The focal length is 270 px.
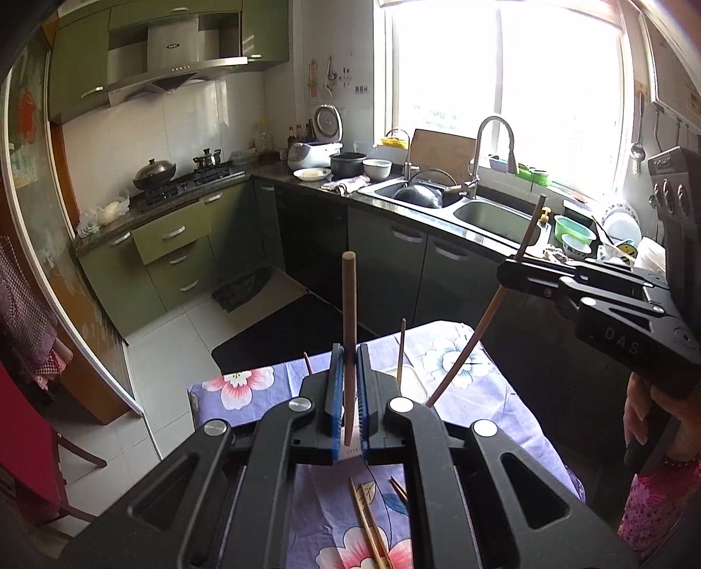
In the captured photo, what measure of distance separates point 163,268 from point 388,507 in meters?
1.738

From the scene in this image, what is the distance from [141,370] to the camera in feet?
4.191

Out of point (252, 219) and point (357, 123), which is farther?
point (252, 219)

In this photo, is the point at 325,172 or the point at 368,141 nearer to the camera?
the point at 325,172

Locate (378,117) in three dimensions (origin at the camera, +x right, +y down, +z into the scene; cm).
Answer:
(18.9, -106.1, 143.9)

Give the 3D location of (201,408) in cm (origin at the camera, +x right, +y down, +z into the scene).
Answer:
(-29.6, 24.6, 44.5)

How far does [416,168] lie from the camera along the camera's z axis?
132.4 cm

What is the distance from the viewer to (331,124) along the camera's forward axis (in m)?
1.490

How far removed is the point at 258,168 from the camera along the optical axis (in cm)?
173.6

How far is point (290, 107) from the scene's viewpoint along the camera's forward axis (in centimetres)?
173.7

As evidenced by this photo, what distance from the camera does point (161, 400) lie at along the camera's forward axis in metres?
1.143

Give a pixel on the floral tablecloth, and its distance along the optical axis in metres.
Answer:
[442,359], 0.544 metres

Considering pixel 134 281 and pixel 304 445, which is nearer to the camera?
pixel 304 445

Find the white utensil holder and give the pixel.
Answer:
[409,382]

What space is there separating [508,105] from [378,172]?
81.1 centimetres

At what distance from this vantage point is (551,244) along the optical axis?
0.808 meters

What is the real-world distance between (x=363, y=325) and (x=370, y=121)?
1.268 meters

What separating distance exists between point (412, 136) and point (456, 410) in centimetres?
151.0

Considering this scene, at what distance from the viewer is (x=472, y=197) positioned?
1124 millimetres

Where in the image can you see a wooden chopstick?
(349, 337)
